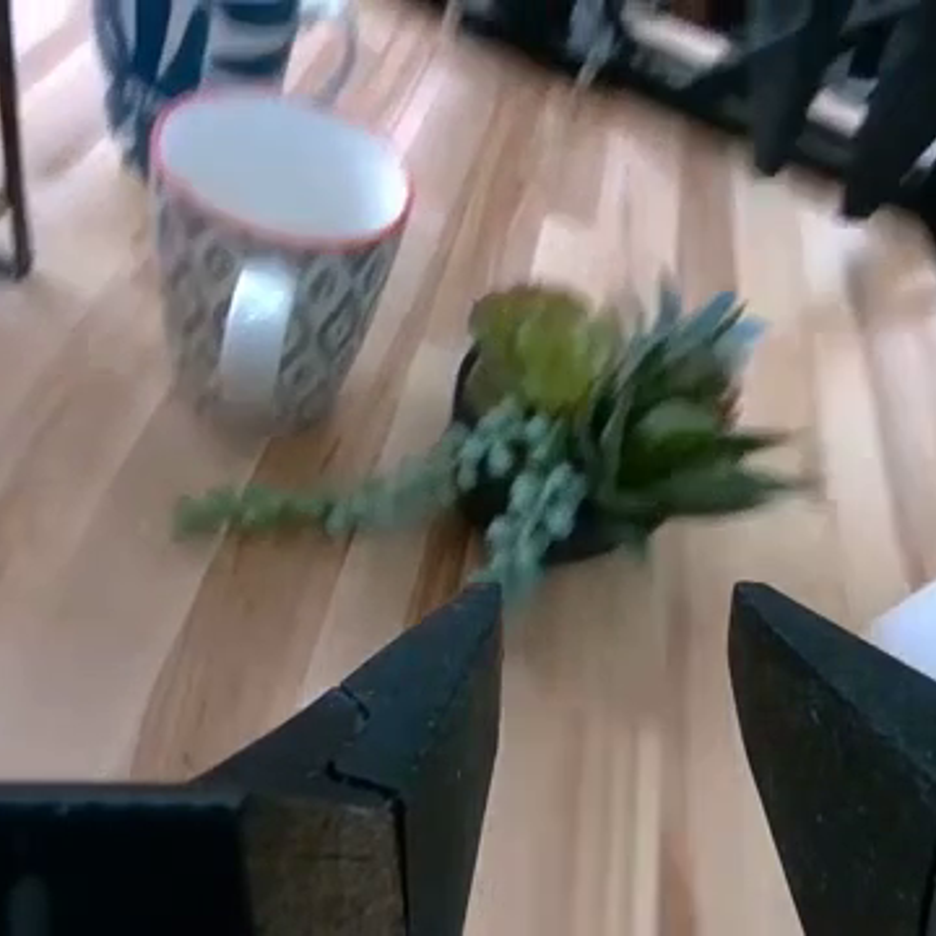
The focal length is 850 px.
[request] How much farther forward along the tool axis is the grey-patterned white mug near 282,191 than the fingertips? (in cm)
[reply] ~20.6 cm
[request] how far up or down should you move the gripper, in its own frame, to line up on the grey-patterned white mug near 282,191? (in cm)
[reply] 4.9 cm up
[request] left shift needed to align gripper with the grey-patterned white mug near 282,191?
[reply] yes
